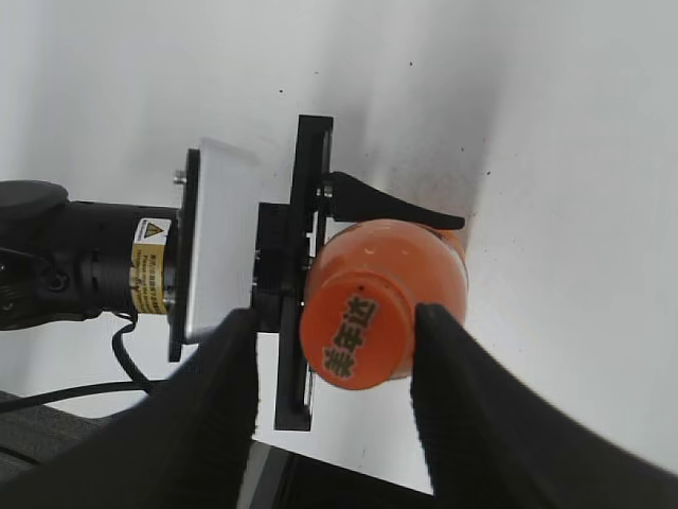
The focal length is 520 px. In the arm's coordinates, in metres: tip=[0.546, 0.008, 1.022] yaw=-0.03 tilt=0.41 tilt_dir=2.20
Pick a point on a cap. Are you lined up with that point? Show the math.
Cap: at (354, 334)
Going straight down, the gripper lands at: (349, 327)
Gap right in the image: about 0.002 m
Gap up in the image: about -0.002 m
Image right, in the arm's axes = (cos(yaw), sin(yaw)) = (cos(-0.03), sin(-0.03)) = (1.000, -0.030)
Image up, in the arm's axes = (-sin(yaw), cos(yaw)) = (0.030, 1.000)
Move = gap right * image right + gap up * image up = 0.002 * (1.000, -0.030) + (-0.002) * (0.030, 1.000) = (0.002, -0.002) m
Target = tip + move = (0.546, 0.008) + (0.002, -0.002) = (0.548, 0.006) m
Length of the move = sqrt(0.002^2 + (-0.002)^2) = 0.003 m
Lined up (within 0.02 m)? 0.003 < 0.02, so yes
